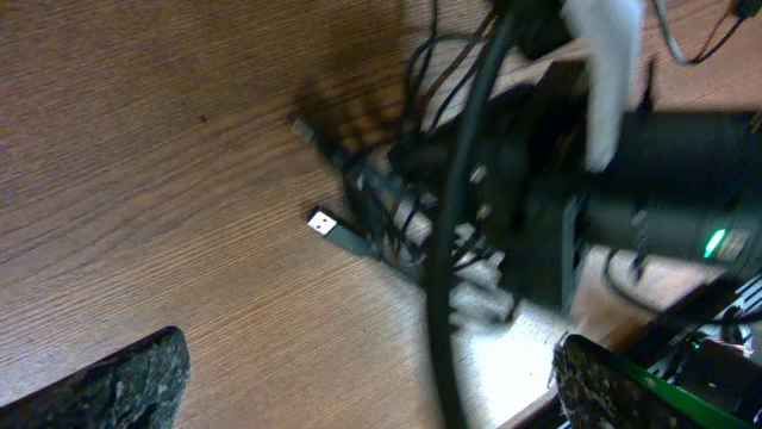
### I need to center on the green glint near (718, 236). Shift left or right?
A. left B. right
B

### how far till the fingertips are even with the green glint near (718, 236)
A. 14 mm B. 34 mm C. 22 mm
B

### In the wrist-mounted camera's frame, is an up or a down shift needed to point at the green glint near (718, 236)?
A. down B. up
B

